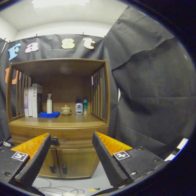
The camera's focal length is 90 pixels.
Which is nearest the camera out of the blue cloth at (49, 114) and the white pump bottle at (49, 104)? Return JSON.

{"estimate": "blue cloth"}

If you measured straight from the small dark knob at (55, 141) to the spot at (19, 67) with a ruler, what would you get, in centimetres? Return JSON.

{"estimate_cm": 54.2}

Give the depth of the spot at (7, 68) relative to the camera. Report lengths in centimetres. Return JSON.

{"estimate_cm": 65.3}

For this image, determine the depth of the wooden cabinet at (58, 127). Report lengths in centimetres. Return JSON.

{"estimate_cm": 37.4}

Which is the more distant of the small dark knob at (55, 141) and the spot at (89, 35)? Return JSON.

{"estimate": "spot at (89, 35)"}

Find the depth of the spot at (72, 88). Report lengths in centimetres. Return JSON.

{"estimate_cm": 90.3}

